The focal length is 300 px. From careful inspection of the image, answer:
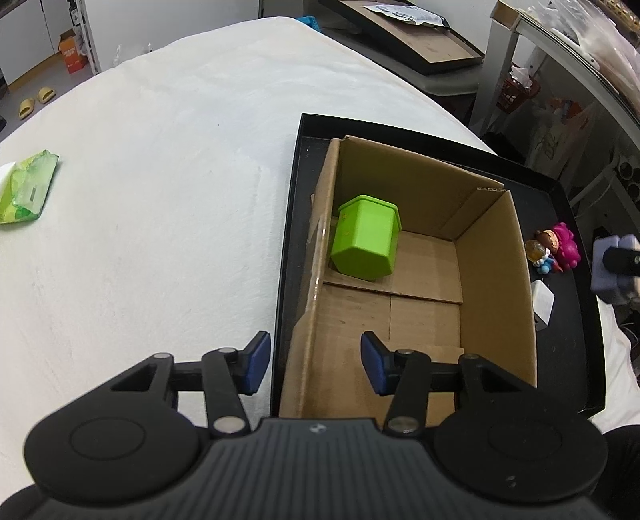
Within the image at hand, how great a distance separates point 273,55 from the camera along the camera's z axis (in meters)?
0.42

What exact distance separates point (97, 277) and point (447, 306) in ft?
1.09

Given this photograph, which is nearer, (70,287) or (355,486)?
(355,486)

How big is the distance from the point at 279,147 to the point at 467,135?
290 millimetres

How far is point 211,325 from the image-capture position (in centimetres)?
22.5

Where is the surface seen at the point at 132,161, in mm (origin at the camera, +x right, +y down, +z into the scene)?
(-218, -124, 287)

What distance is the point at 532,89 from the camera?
0.49 metres

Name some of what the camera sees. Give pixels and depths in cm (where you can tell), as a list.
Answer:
- white cloth-covered table (159, 199): 26.9 cm
- shallow black rectangular tray (576, 340)

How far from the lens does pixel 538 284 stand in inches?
10.71

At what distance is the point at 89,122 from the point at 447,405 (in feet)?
1.88

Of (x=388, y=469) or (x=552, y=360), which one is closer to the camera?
(x=388, y=469)

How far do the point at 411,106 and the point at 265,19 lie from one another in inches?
16.94

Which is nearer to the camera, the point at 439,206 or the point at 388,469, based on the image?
the point at 388,469

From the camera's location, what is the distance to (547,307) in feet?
0.86

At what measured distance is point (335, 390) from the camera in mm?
215

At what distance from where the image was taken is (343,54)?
0.45 metres

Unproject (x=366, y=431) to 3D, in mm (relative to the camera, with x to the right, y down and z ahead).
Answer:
(11, 36, 57)

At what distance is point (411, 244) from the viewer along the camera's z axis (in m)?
0.27
